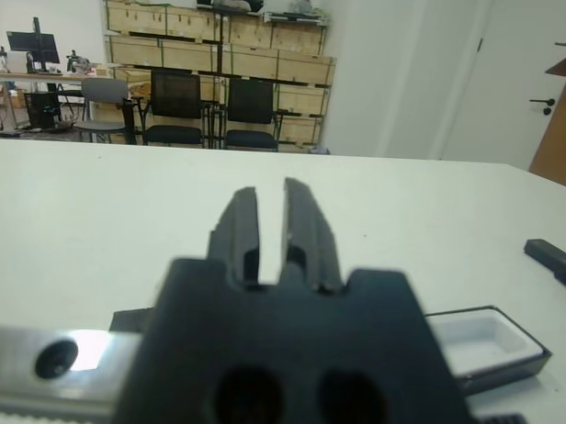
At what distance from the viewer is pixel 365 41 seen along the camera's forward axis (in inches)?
94.98

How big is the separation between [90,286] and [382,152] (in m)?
2.803

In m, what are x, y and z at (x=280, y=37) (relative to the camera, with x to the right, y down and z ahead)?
(-0.024, -1.700, 2.645)

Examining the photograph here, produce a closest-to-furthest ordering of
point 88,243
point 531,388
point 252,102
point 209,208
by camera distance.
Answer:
point 531,388 → point 88,243 → point 209,208 → point 252,102

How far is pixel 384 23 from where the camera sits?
234.5cm

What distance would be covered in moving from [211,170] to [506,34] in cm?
269.0

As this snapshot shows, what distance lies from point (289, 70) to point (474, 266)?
8.574ft

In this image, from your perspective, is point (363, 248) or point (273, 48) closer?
point (363, 248)

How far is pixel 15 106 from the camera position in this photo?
2791 millimetres

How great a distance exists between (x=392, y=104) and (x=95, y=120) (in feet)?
8.509

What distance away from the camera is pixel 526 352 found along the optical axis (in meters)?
0.177

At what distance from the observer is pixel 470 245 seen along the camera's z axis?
35.3cm

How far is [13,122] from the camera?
2686 mm

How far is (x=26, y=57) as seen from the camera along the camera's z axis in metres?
2.429

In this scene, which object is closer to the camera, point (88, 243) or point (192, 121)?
point (88, 243)

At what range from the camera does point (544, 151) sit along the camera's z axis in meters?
1.728

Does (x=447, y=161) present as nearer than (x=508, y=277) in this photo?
No

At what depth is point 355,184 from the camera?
1.755ft

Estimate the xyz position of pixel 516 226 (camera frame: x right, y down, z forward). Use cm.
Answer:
(35.6, 2.2, 42.5)

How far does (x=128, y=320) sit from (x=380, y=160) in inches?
28.05

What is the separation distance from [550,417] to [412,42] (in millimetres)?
2858

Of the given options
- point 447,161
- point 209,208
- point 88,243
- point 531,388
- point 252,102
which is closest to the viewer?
point 531,388

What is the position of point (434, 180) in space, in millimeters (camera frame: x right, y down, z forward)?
(330, -69, 610)
